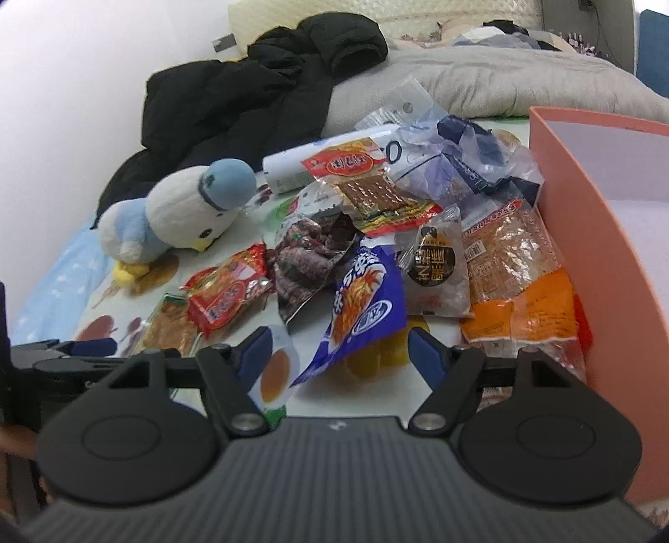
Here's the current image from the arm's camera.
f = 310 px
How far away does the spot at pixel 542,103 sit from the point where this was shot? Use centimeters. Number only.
45
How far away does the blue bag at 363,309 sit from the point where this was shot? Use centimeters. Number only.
20
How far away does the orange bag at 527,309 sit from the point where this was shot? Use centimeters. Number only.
19
